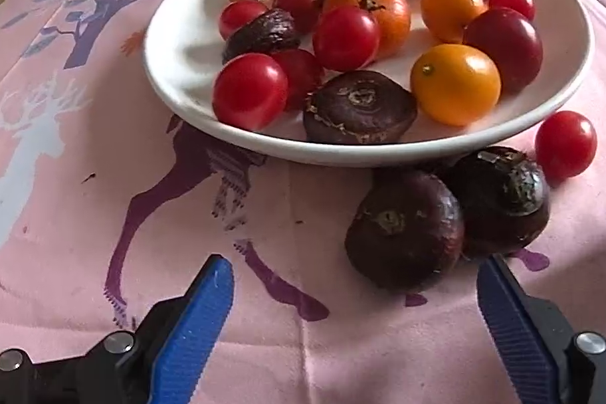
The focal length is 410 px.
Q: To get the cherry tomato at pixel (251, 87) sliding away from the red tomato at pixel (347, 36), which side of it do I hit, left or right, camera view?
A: Right
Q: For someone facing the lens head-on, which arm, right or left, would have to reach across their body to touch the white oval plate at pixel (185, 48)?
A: Left
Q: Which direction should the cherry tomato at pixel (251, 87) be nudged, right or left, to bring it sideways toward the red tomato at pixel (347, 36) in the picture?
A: Right
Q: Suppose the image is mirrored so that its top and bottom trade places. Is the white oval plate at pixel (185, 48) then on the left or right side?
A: Left
